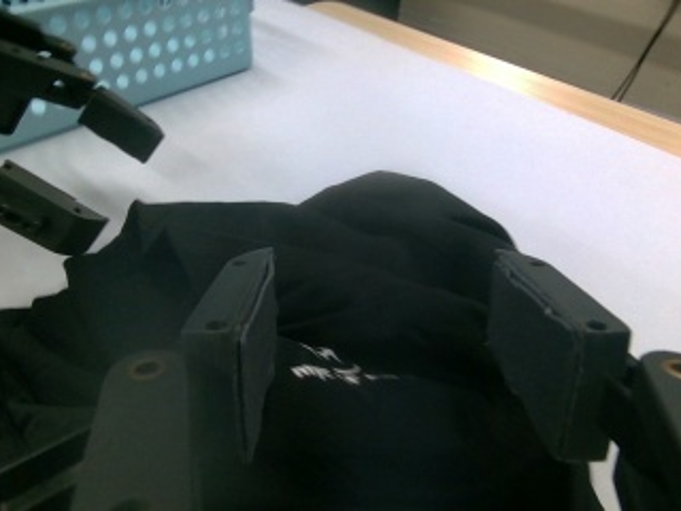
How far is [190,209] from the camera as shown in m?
0.247

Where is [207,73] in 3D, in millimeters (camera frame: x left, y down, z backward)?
(111, -152, -384)

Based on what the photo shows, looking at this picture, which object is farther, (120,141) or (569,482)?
(120,141)

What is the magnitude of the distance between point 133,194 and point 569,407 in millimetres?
273

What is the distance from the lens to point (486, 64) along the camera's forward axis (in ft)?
1.575

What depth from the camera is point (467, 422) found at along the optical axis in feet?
0.574

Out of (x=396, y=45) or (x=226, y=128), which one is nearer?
(x=226, y=128)

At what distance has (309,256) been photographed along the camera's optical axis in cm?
22.6

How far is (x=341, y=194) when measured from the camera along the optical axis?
258mm

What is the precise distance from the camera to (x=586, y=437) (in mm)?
75

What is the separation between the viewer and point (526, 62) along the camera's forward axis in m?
1.417

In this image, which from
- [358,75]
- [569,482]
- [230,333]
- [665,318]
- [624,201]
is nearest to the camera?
[230,333]

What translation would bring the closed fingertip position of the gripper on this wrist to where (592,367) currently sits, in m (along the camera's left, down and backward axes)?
(-0.030, 0.011, 0.041)

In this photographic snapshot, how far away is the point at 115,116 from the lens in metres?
0.244

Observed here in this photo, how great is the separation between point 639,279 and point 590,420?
0.208m

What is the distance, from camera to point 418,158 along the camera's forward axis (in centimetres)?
31.9

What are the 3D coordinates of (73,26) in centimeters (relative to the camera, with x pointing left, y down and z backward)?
(17.0, -14.6, -29.3)

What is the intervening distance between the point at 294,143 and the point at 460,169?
0.116 metres

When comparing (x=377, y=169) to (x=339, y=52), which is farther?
(x=339, y=52)

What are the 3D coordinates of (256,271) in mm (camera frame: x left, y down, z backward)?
(16, 3, -90)

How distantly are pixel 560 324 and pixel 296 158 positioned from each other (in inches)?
10.25

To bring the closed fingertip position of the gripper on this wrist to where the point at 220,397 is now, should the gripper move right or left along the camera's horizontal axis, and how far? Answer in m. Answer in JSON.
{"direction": "left", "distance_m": 0.027}

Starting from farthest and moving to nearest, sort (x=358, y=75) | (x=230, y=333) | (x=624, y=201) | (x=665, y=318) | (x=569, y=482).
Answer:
(x=358, y=75) → (x=624, y=201) → (x=665, y=318) → (x=569, y=482) → (x=230, y=333)

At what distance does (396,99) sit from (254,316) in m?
0.339

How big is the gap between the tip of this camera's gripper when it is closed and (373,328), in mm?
89

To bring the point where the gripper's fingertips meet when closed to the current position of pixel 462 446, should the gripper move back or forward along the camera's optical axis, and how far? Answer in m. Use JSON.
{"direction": "forward", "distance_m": 0.056}
